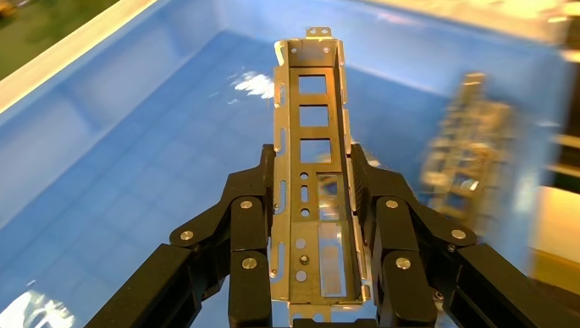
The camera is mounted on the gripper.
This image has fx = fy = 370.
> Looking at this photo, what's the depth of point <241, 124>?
34.7 centimetres.
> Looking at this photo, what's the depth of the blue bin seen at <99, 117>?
34.2 centimetres.
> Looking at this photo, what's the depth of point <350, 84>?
36.5 centimetres.
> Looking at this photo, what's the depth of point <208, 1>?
41.2 centimetres.
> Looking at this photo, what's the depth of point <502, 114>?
28.0 centimetres.
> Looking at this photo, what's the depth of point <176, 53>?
39.5 centimetres.
